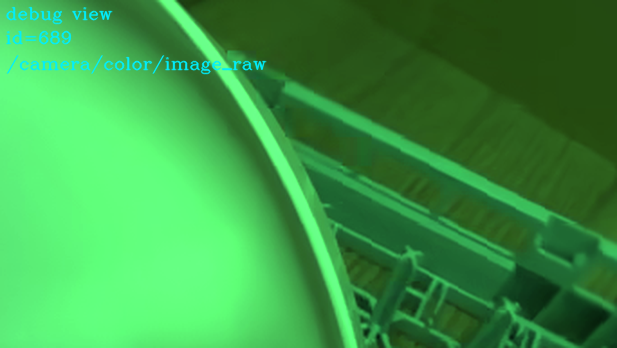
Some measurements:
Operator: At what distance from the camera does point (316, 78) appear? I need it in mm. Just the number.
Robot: 495
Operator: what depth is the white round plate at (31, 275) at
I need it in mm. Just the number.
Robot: 111
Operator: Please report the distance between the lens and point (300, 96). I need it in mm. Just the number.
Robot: 335
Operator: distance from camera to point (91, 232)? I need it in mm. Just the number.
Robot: 106
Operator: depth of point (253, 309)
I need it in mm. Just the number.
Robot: 98
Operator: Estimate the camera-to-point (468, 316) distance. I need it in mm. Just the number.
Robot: 355
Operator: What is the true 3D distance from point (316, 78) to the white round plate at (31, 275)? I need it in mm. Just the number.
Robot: 401
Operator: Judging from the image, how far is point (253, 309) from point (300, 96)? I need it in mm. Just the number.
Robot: 245
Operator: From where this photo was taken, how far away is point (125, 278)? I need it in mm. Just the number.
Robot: 105
